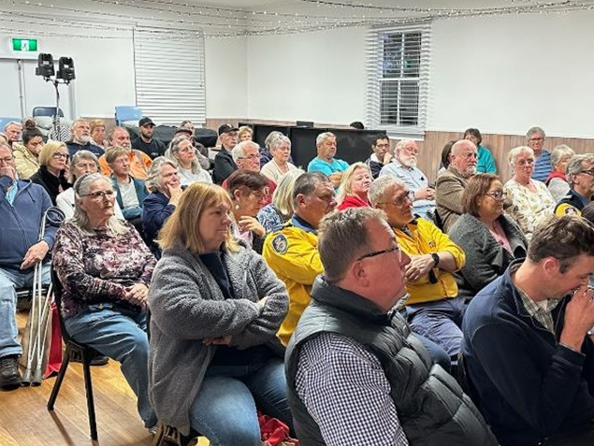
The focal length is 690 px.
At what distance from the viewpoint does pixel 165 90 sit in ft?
41.7

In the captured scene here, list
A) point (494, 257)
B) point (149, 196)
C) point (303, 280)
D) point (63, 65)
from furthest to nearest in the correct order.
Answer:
point (63, 65) → point (149, 196) → point (494, 257) → point (303, 280)

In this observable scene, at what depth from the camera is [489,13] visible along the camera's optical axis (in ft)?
30.5

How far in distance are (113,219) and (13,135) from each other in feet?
15.8

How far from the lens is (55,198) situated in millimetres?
5021

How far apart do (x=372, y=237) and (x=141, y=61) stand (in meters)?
11.6

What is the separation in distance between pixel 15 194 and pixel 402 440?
336 cm

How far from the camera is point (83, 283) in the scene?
306 cm

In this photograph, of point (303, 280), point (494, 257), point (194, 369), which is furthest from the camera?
point (494, 257)

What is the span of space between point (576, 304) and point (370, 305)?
0.61 metres

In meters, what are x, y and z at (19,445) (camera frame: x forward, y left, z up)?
(3.05, 1.21, -0.97)

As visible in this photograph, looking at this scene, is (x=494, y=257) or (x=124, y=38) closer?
(x=494, y=257)

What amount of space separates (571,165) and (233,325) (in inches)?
125

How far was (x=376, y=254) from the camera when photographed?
160 centimetres

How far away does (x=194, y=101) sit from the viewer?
13085mm

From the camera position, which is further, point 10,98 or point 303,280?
point 10,98

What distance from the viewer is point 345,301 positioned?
5.17ft

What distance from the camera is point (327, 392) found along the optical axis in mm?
1450

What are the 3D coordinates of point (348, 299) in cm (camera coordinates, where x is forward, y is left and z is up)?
(158, -12, -18)

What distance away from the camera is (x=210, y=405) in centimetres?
227

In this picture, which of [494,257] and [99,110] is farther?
[99,110]

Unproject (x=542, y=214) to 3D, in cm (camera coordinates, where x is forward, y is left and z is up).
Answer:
(466, -168, 6)

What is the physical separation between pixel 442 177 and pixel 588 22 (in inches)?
202
